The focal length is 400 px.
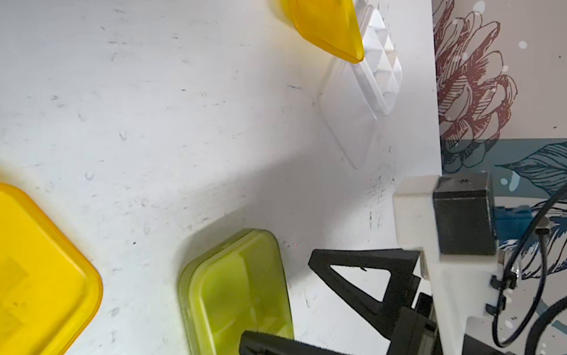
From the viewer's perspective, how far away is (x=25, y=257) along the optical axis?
167 mm

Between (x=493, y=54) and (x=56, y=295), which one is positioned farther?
(x=493, y=54)

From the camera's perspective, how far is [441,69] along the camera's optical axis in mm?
642

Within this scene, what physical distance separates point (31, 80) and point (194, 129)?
86 mm

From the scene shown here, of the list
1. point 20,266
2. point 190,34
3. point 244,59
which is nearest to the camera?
point 20,266

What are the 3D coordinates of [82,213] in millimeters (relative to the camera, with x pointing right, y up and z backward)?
(-91, -15, -188)

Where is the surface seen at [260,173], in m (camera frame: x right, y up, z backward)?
(-0.015, 0.003, -0.283)

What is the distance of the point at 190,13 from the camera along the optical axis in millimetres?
230

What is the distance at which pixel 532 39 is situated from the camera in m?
0.548

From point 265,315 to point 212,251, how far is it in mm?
53

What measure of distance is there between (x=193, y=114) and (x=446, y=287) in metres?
0.163

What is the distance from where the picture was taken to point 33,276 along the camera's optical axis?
0.557 feet

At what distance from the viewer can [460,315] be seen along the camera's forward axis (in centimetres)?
20.3

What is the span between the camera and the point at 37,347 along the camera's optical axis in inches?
6.83

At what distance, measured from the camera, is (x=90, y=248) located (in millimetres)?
191

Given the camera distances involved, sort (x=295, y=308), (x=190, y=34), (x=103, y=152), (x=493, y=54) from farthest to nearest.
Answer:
(x=493, y=54) → (x=295, y=308) → (x=190, y=34) → (x=103, y=152)

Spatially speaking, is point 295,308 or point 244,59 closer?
point 244,59

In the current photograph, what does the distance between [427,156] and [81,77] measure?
47.9cm

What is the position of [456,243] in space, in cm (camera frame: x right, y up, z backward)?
(8.3, -2.9, -19.0)

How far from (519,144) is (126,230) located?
58.1 cm

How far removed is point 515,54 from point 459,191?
494 mm

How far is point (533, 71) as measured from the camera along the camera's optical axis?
55.4cm

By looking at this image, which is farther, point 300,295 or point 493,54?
point 493,54
